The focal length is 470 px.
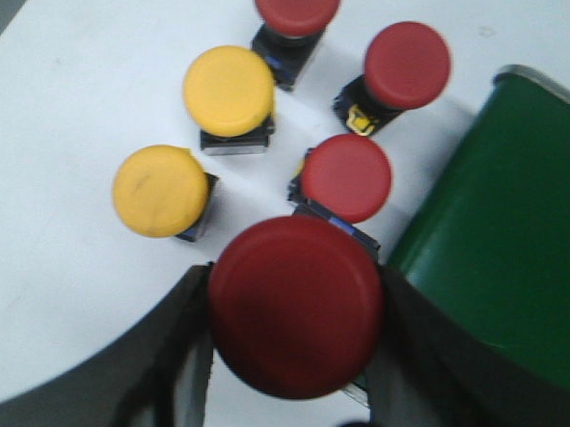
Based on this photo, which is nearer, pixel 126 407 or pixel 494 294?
pixel 126 407

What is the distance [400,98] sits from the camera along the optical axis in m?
0.20

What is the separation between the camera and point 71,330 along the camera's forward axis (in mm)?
259

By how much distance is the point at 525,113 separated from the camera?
0.677 ft

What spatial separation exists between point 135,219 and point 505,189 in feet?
0.51

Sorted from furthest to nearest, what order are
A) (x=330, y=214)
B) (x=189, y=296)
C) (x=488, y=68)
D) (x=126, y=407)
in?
(x=488, y=68)
(x=330, y=214)
(x=189, y=296)
(x=126, y=407)

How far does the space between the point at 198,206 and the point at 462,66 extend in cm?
18.6

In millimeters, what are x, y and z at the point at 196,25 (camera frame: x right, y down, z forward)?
(-51, -109, 271)

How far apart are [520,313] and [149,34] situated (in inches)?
9.41

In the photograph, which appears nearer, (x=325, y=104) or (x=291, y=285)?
(x=291, y=285)

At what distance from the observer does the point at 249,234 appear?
0.11 metres

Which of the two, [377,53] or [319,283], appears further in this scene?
[377,53]

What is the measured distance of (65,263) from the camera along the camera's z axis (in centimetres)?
26.0

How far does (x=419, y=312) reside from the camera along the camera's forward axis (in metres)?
0.10

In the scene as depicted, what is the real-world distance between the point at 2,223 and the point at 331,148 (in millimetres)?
186

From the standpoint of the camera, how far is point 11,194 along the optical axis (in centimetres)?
26.0

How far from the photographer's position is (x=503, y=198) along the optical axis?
0.20m

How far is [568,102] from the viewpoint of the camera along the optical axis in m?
0.21

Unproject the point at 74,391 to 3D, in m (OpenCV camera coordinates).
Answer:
(-0.029, 0.024, 0.067)

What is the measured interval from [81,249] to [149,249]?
3.6 cm

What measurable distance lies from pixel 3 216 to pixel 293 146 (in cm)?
16.2

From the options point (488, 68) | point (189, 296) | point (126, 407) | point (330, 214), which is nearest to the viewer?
point (126, 407)

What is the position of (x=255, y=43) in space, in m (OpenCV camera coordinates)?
(-0.015, -0.086, 0.236)
